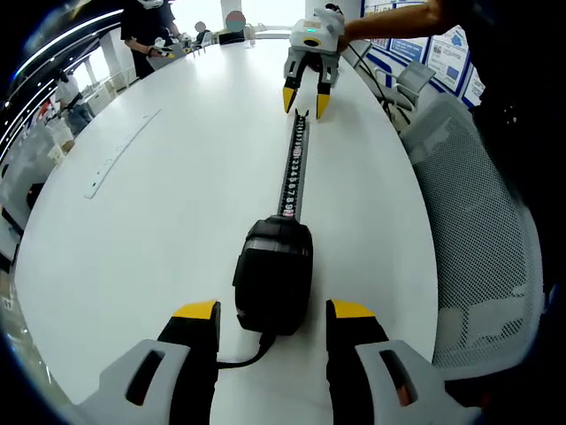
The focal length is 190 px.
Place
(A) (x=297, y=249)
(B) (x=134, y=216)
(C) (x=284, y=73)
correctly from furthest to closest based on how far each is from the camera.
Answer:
(C) (x=284, y=73) → (B) (x=134, y=216) → (A) (x=297, y=249)

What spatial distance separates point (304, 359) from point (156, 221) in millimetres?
230

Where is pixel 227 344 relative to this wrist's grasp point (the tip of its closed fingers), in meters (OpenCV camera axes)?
(-0.051, 0.061, 0.024)

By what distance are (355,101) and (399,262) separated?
402 millimetres

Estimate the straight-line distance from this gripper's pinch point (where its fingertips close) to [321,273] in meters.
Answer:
0.074

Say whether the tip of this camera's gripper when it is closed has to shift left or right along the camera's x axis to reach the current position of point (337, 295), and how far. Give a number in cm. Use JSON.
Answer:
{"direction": "right", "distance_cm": 5.4}

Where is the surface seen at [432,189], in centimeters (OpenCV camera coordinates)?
(29.2, -5.0, 26.6)

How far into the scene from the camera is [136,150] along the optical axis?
28.4 cm

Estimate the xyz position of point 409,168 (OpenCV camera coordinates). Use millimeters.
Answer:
(227, -83, 262)

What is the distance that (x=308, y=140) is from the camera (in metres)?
0.280

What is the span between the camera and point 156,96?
1.455 ft

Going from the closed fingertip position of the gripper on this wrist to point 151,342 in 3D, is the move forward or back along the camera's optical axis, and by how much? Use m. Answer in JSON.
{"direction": "back", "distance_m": 0.063}

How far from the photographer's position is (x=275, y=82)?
423 mm

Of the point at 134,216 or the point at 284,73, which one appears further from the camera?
the point at 284,73

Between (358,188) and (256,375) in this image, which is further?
(358,188)

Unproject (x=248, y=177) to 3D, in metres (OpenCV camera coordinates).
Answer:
(-0.041, -0.050, 0.239)

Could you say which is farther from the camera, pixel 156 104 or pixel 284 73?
pixel 156 104

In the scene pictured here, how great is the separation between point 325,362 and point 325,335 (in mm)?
30

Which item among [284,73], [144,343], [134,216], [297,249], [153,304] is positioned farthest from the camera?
[284,73]

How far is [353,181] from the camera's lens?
0.240 metres

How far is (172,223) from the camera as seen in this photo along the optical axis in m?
0.202

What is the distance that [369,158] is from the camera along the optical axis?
267 millimetres

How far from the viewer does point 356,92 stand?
41.8 cm

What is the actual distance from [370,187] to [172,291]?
27.7 cm

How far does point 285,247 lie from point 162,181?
0.769ft

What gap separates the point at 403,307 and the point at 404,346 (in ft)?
0.466

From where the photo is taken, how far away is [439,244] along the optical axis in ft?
0.718
